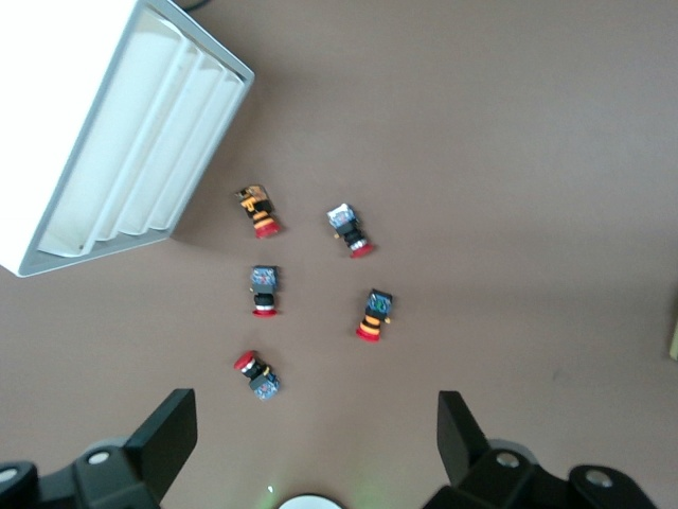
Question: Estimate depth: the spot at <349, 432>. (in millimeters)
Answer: 692 mm

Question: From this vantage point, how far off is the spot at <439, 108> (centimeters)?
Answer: 59 cm

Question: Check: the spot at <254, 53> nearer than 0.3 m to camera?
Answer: No

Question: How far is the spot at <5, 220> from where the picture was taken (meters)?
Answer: 0.37 m

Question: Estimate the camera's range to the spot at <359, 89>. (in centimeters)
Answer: 59 cm

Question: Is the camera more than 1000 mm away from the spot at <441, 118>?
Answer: No

